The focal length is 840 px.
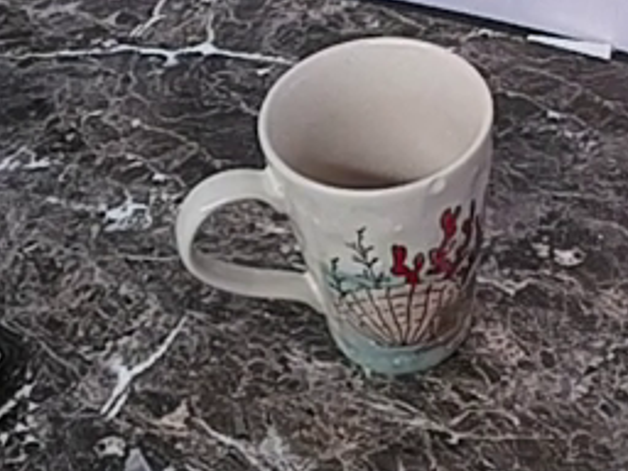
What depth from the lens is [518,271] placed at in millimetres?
438

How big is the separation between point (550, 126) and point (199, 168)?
0.220m

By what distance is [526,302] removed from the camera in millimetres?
425

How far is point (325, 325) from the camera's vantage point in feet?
1.425

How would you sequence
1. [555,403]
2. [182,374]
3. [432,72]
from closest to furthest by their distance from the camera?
1. [432,72]
2. [555,403]
3. [182,374]

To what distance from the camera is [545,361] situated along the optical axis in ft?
1.314

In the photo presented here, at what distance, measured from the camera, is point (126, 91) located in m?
0.588

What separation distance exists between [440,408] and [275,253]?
0.133 metres

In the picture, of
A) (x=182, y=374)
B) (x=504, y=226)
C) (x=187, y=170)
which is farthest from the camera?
(x=187, y=170)

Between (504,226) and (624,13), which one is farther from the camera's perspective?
(624,13)

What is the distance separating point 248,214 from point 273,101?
0.518 feet

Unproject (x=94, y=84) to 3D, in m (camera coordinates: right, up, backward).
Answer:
(-0.160, 0.113, -0.601)

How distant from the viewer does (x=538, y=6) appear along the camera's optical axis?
0.576m

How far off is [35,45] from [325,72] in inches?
15.30

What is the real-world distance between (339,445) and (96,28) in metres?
0.419

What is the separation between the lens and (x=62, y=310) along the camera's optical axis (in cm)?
46.5

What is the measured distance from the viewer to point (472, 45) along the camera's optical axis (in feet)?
1.844

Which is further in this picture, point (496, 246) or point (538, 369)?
point (496, 246)

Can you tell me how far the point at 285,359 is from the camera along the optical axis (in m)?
0.423

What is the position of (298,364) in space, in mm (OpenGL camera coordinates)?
(-8, -65, -421)

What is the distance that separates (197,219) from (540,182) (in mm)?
229

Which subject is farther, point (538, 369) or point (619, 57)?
point (619, 57)

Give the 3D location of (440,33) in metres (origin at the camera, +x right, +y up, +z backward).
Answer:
(0.091, 0.141, -0.578)
